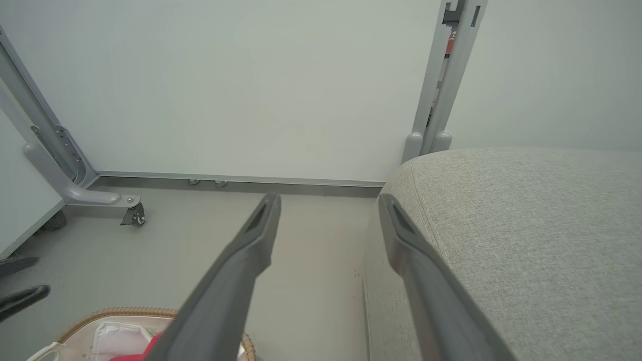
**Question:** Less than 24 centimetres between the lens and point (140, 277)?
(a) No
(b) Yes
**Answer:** a

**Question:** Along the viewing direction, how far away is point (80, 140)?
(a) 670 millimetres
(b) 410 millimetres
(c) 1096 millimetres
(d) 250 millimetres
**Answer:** a

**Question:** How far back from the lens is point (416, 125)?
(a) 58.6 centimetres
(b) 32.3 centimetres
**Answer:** a

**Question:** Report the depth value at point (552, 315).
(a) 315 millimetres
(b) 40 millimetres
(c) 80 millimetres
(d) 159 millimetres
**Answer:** d

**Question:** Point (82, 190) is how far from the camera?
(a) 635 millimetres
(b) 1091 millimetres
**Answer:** a

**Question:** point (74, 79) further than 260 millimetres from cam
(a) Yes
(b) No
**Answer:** a

